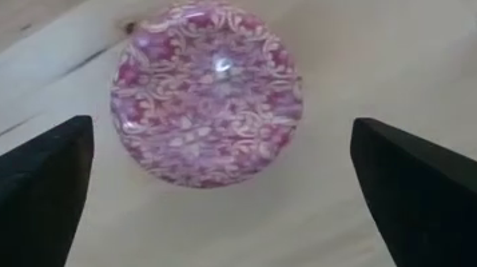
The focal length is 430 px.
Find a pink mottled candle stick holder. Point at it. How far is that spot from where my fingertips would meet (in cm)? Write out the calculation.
Where the fingertips would meet: pixel (226, 146), depth ≈ 11.0 cm
Pink mottled candle stick holder: pixel (209, 94), depth ≈ 14.0 cm
Ahead = object depth - fingertip depth = 14.0 - 11.0 = 3.0 cm
Right of the fingertips ≈ -0.3 cm
Down from the fingertips ≈ -1.2 cm
Straight-line distance = sqrt(ahead^2 + right^2 + down^2) = sqrt(3.0^2 + (-0.3)^2 + (-1.2)^2) = 3.2 cm
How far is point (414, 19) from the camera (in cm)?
17.4
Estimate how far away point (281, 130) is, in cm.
14.4
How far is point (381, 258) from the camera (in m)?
0.208
